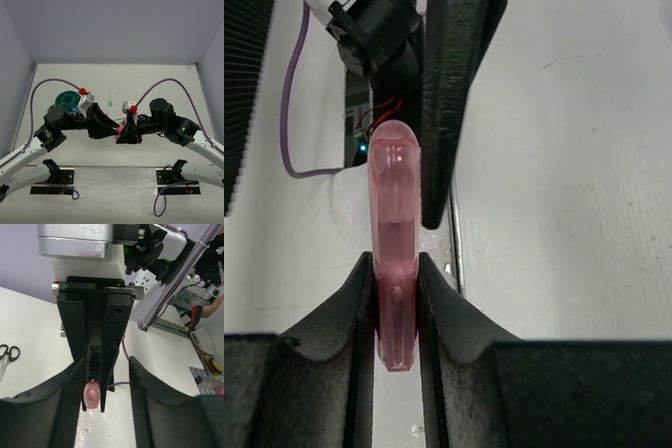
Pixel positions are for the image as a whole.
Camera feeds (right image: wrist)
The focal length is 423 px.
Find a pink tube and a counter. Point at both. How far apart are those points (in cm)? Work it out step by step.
Pink tube: pixel (396, 202), depth: about 11.1 cm
Counter: pixel (587, 202), depth: about 40.4 cm
Gap across the image: about 18.0 cm
Depth gap = 40.4 - 11.1 = 29.3 cm
Distance = sqrt(gap across the image^2 + depth gap^2) = sqrt(18.0^2 + 29.3^2) = 34.4 cm
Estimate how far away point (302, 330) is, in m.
0.079
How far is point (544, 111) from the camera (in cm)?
45.4
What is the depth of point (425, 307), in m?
0.096
